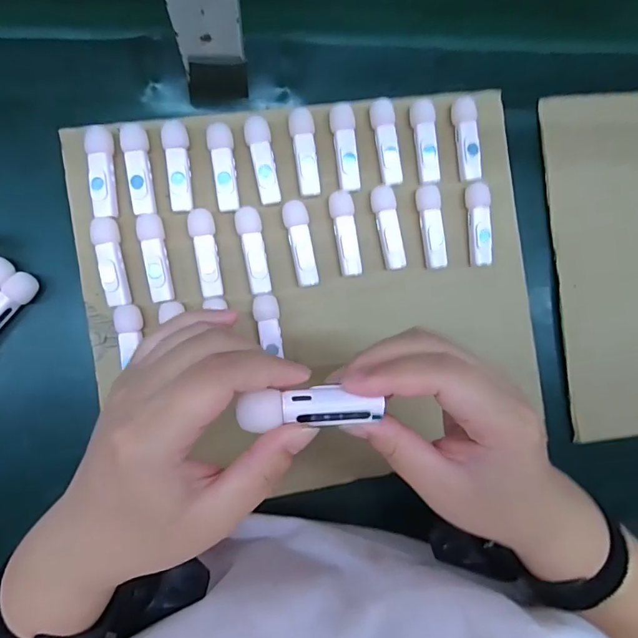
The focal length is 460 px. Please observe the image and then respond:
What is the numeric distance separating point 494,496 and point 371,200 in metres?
0.234

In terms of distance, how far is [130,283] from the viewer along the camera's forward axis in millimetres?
339

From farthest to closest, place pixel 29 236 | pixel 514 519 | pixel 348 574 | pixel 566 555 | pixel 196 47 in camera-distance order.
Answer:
1. pixel 29 236
2. pixel 196 47
3. pixel 348 574
4. pixel 566 555
5. pixel 514 519

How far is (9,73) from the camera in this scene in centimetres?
33.5

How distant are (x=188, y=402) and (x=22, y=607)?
14.3 centimetres

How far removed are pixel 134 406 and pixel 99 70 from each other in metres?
0.287

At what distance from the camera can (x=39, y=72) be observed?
0.336 metres

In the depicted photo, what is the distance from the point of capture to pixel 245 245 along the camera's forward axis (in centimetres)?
34.1

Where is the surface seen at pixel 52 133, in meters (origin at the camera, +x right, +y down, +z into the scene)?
(-0.198, -0.137, 0.337)

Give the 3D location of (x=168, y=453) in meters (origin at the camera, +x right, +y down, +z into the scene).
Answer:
(-0.055, 0.050, 0.168)

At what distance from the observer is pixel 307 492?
0.361 meters

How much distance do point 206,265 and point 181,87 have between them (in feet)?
0.453

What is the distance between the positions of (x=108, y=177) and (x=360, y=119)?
0.196m

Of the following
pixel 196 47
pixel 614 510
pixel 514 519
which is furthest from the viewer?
pixel 614 510

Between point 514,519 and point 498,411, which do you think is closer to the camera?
point 498,411

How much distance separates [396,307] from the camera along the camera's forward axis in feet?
1.190

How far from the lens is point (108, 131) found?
0.328 meters

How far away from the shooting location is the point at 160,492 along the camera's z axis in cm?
17.1

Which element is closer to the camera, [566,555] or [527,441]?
[527,441]

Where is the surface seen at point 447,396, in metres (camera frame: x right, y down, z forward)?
(0.053, 0.032, 0.186)

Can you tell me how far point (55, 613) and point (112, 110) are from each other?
0.324m

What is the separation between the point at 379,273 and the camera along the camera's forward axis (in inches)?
14.19

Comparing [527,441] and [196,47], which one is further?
[196,47]
